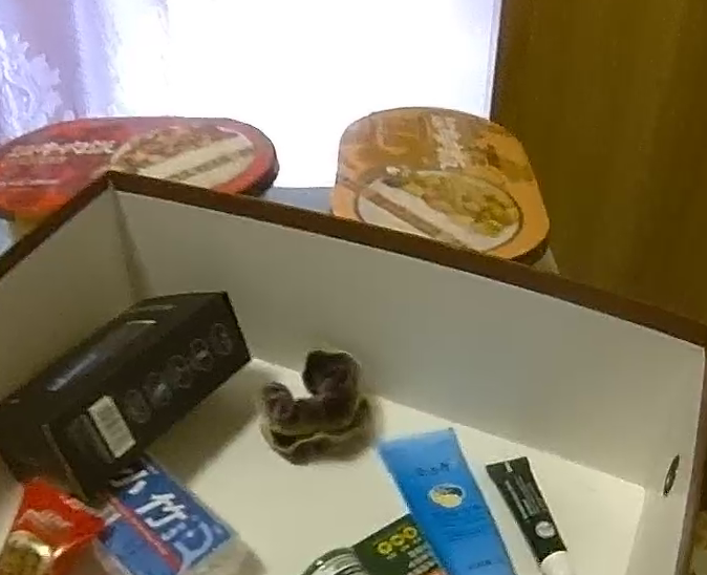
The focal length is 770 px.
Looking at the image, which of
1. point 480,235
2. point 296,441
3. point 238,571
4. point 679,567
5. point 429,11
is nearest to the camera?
point 679,567

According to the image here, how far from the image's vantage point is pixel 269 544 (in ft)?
1.24

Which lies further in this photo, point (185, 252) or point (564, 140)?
point (564, 140)

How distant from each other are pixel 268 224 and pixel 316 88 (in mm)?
1086

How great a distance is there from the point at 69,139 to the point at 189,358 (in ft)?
0.76

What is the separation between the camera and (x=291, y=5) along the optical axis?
4.409 feet

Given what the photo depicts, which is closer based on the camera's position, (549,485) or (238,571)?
(238,571)

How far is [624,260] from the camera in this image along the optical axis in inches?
28.28

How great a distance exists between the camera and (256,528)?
0.39 m

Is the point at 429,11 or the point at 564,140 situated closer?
the point at 564,140

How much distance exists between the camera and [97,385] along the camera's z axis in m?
0.36

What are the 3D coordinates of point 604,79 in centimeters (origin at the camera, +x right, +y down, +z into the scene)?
(20.6, -17.6, 61.0)

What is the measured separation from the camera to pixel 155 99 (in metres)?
1.43

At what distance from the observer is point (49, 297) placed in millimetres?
415

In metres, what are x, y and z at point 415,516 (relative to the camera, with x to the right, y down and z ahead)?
(0.032, 0.113, 0.381)

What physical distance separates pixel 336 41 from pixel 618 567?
1.19 metres

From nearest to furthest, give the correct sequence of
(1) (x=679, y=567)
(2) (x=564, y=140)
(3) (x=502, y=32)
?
(1) (x=679, y=567)
(3) (x=502, y=32)
(2) (x=564, y=140)

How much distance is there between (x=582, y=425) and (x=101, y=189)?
30.0 centimetres

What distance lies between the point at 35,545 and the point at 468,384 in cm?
24.0

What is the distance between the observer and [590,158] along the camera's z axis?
0.65 meters

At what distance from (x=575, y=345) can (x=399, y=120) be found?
252 millimetres

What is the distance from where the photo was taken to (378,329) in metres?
0.43

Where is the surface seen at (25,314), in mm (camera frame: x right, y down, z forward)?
(-176, 10, 400)
